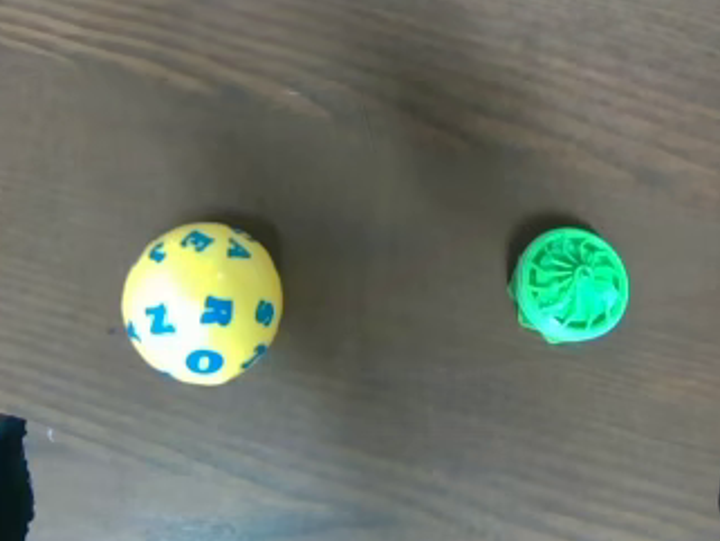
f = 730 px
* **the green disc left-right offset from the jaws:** right: 4 in
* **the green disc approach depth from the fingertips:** 8 in
